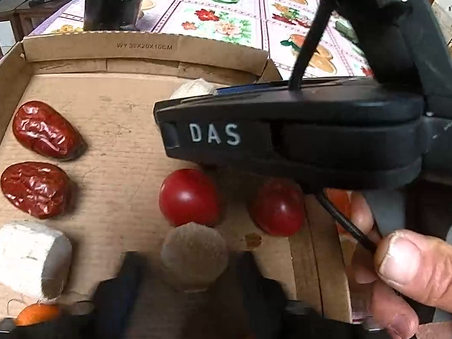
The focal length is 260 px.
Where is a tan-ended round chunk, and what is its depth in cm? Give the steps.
Pixel: (193, 256)
Edge pixels: (161, 248), (226, 268)
Size in pixels = √((226 - 161)² + (268 - 248)²) = 68 px
Real size ≈ 3.0 cm
Depth = focal length · real size / size in pixels = 260 · 3.0 / 68 = 11.5 cm
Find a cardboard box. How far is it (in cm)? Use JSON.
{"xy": [142, 47], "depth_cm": 17.6}
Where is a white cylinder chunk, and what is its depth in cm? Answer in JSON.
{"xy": [31, 263], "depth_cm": 8.9}
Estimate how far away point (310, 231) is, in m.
0.136
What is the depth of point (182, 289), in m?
0.121
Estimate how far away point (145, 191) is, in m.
0.148
